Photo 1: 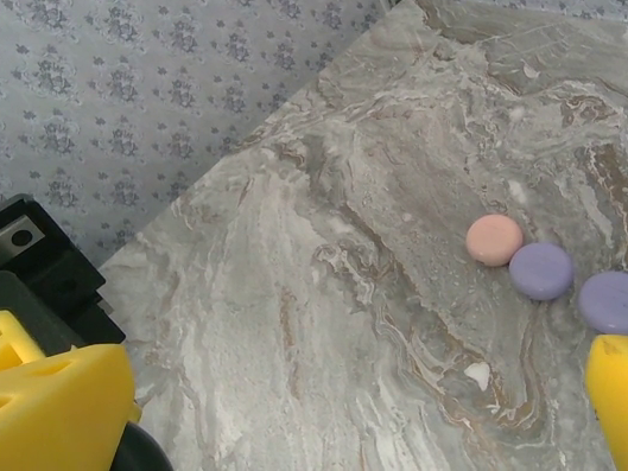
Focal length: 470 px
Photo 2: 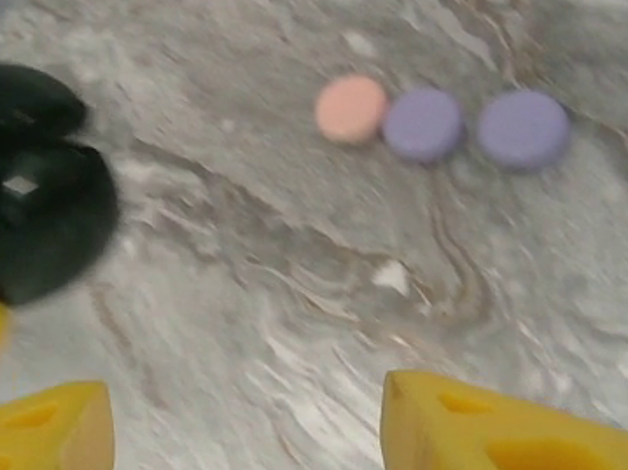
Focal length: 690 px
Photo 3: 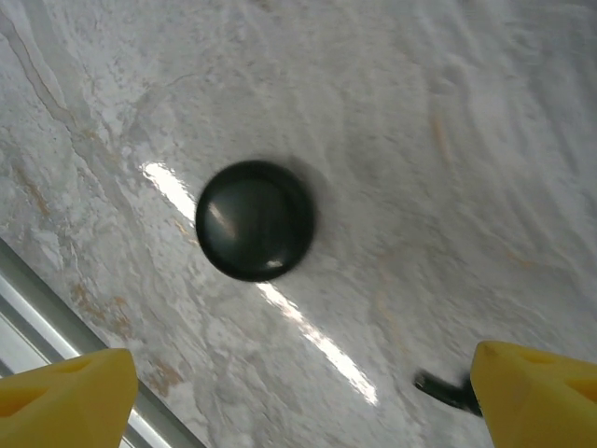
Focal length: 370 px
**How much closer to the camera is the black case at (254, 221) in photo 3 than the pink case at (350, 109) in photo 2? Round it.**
31 cm

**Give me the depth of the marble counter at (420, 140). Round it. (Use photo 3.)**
14 cm

